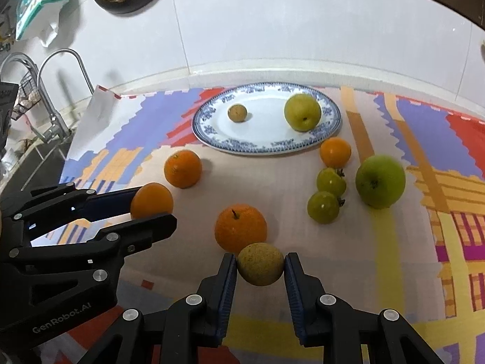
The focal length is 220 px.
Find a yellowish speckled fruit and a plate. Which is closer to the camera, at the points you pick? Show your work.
Yellowish speckled fruit: pixel (260, 261), depth: about 10.8 cm
Plate: pixel (266, 134), depth: about 27.3 cm
Depths: 10.8 < 27.3
Answer: yellowish speckled fruit
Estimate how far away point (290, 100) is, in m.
0.253
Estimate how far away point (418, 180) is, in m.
0.207
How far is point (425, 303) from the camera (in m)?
0.124
